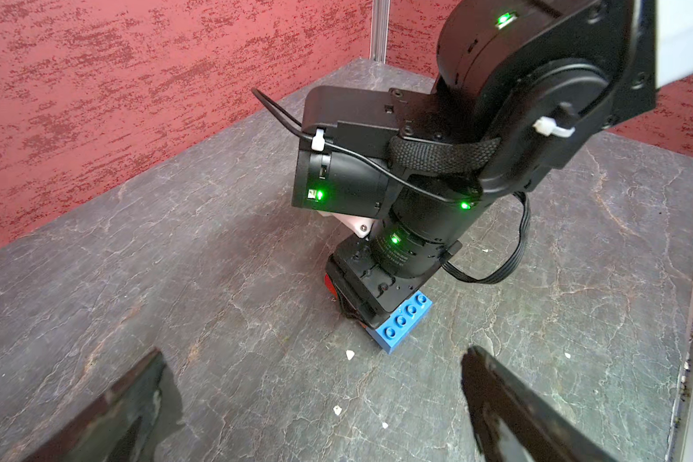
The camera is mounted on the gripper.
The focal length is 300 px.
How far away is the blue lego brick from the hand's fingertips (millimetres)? 228mm
